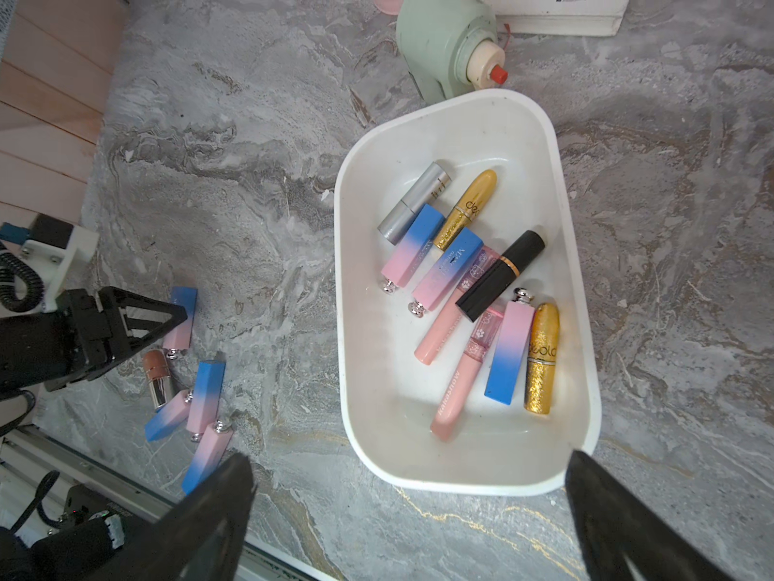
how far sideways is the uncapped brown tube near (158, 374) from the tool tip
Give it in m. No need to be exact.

Something like 0.30 metres left.

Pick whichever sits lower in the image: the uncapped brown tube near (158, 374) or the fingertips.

The fingertips are lower in the image.

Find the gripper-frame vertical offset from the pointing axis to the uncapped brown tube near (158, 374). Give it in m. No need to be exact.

It's 0.17 metres down in the gripper's frame.

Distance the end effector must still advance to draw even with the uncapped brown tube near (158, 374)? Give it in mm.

It's 236 millimetres.

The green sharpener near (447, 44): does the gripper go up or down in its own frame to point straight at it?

You'd move up.

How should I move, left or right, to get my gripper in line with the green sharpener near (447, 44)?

It's right for the green sharpener near (447, 44).

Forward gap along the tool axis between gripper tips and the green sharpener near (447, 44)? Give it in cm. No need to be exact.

Roughly 21 centimetres ahead of the tips.

